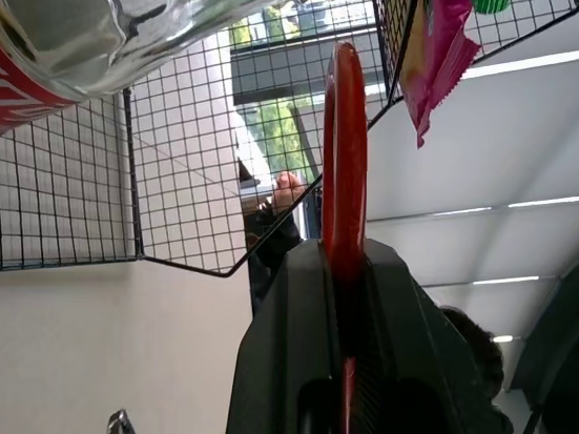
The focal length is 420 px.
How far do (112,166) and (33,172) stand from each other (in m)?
0.079

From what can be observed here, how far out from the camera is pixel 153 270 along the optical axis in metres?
0.335

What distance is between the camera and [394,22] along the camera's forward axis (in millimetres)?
229

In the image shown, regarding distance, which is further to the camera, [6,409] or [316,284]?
[6,409]

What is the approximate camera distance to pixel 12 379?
0.635ft

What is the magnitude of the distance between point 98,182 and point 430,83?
0.220 metres

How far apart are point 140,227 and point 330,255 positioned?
10.80 inches

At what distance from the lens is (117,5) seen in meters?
0.088

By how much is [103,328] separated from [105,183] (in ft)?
0.325

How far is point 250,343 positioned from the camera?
2.65 inches

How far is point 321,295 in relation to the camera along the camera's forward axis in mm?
71

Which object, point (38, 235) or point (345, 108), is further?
point (38, 235)

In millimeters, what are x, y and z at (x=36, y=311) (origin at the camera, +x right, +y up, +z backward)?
(-131, -49, -213)

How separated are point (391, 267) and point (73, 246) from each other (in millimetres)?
227

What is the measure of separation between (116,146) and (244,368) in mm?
285

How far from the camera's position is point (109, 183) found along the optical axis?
11.60 inches

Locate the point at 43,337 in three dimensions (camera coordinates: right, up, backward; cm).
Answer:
(-12.9, -6.4, -21.6)

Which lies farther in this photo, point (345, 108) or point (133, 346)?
point (133, 346)

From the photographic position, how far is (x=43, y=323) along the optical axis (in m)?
0.217

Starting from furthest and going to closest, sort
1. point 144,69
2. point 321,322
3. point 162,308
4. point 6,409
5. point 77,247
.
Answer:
point 162,308 > point 77,247 > point 6,409 > point 144,69 > point 321,322

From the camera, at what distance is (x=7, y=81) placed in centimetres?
9.2

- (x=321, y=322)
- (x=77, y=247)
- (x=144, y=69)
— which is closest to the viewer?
(x=321, y=322)

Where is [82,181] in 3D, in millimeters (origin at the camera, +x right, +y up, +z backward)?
(-132, 23, -266)
